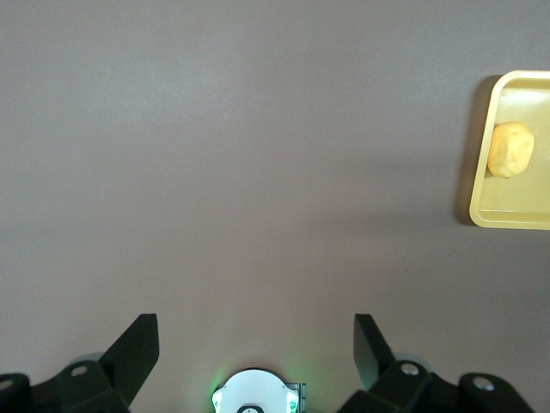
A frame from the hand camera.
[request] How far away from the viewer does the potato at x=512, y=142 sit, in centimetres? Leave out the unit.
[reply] 53.7
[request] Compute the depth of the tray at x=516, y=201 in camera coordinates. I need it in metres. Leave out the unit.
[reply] 0.600
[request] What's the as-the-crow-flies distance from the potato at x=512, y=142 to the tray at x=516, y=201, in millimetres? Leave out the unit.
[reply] 125
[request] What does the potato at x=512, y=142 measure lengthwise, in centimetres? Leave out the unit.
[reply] 9.4
